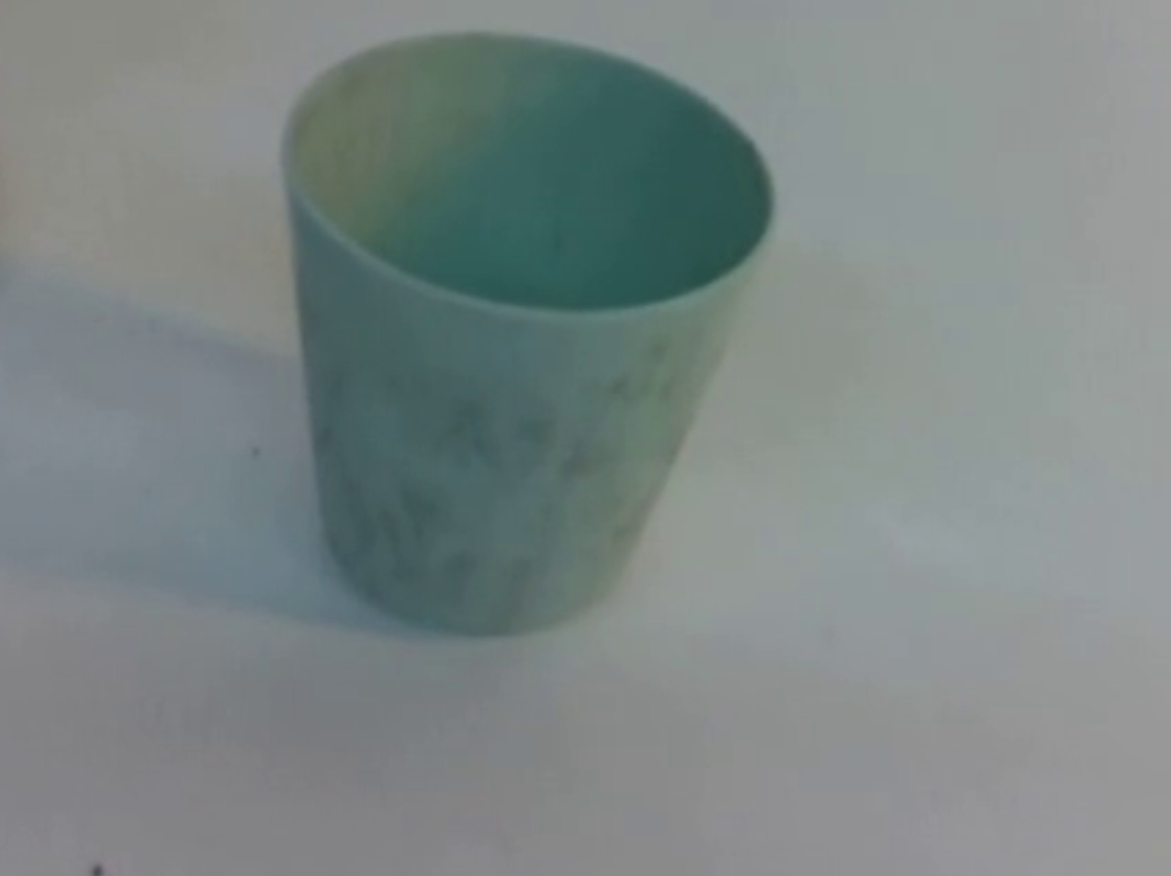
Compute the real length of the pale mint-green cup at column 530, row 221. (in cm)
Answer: roughly 10.2 centimetres
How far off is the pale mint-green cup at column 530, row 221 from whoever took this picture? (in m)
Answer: roughly 0.296 metres
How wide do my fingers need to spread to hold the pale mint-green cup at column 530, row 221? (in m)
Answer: roughly 0.065 metres
